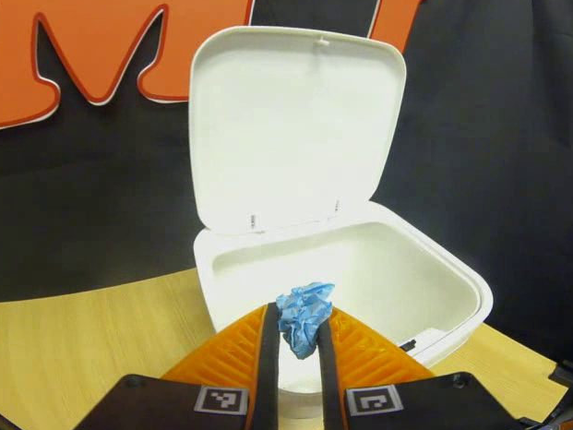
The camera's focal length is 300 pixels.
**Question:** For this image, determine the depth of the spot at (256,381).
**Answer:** 3.3 inches

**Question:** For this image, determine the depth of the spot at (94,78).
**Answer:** 9.5 inches

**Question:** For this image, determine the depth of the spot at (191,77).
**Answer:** 7.1 inches

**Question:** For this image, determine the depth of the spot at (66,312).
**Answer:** 15.4 inches

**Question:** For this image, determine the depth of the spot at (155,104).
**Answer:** 11.9 inches

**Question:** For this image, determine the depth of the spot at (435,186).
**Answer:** 23.9 inches

